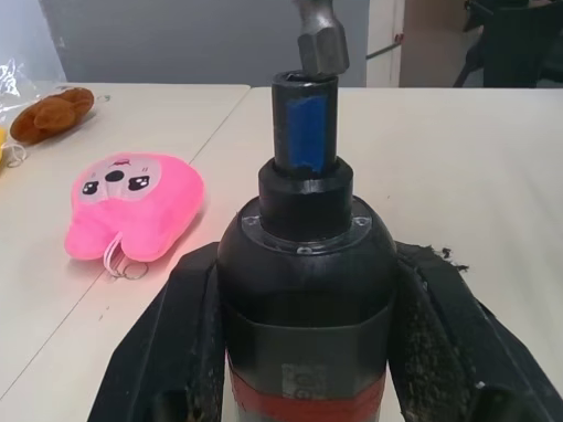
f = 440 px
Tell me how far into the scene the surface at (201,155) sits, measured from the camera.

43.9 cm

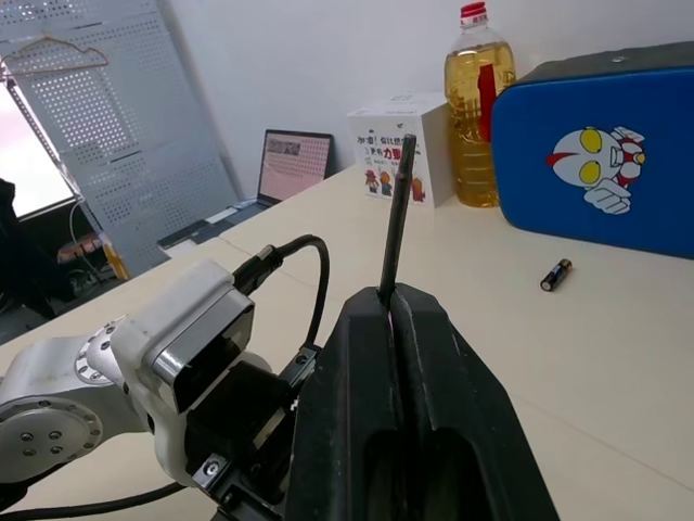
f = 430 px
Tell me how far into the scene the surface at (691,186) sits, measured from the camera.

39.3 cm

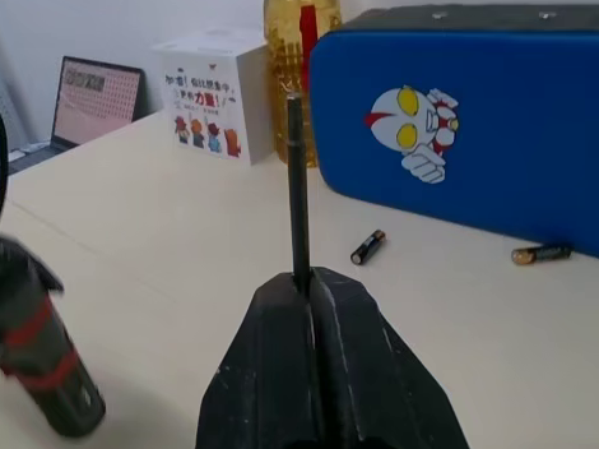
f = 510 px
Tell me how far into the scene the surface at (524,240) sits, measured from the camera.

49.1 cm

